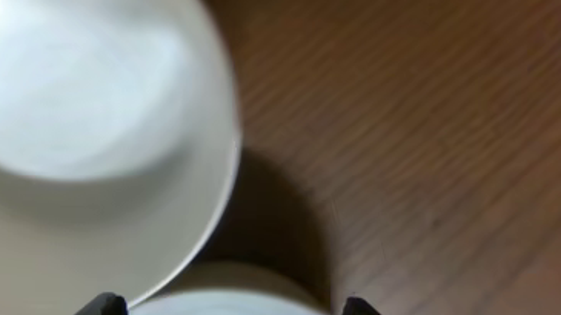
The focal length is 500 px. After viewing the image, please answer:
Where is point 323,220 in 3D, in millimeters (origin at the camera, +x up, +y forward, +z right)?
(-24, 192, 16)

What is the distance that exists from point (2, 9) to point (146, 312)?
0.401 feet

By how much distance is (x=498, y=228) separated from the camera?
7.89 inches

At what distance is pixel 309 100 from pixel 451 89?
5.1 cm

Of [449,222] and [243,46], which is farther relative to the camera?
[449,222]

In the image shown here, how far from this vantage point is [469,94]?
187 mm

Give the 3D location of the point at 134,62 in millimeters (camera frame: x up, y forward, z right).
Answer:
(33, 169, -51)

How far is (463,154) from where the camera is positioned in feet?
0.63

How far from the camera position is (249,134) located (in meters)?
0.18

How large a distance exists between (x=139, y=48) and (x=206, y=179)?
5.4 centimetres

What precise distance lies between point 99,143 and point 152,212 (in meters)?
0.03

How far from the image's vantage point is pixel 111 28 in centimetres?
16.6

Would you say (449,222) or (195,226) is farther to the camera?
(449,222)

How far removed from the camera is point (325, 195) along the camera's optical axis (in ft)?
0.62

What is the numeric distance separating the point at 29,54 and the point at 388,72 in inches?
4.96

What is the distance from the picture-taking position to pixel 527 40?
0.18 metres

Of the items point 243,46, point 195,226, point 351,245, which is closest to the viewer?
point 195,226

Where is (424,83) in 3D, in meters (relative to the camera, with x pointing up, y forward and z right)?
(0.026, 0.184, 0.051)

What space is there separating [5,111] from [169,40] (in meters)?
0.07

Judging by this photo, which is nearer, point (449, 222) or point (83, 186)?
point (83, 186)

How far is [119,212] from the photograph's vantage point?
0.583 ft

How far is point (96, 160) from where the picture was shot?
0.577ft

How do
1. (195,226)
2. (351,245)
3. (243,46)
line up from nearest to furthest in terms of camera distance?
(195,226)
(243,46)
(351,245)
